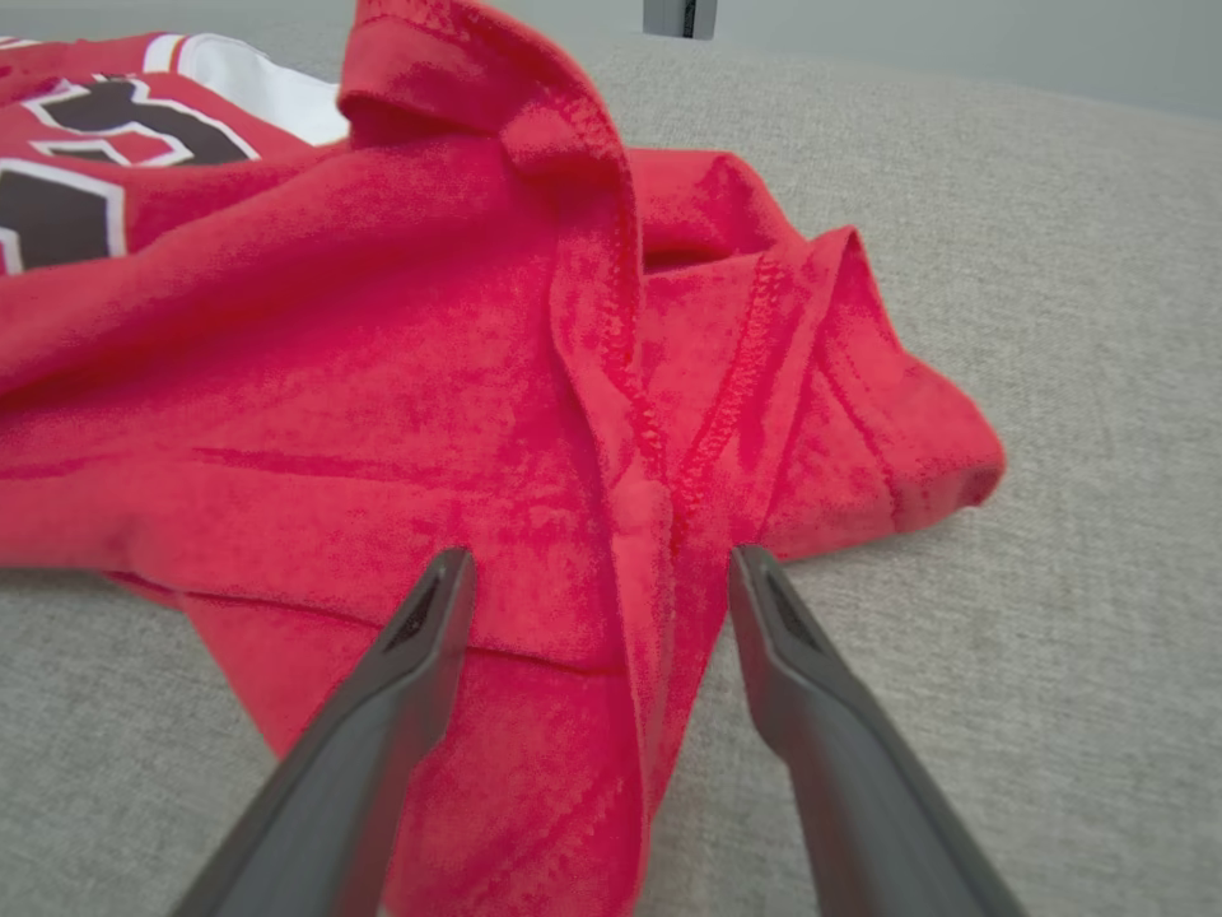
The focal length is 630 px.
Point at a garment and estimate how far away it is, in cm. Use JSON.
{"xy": [472, 329], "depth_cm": 12.4}
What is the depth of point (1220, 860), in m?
0.09
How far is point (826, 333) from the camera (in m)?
0.13
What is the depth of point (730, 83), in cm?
23.2
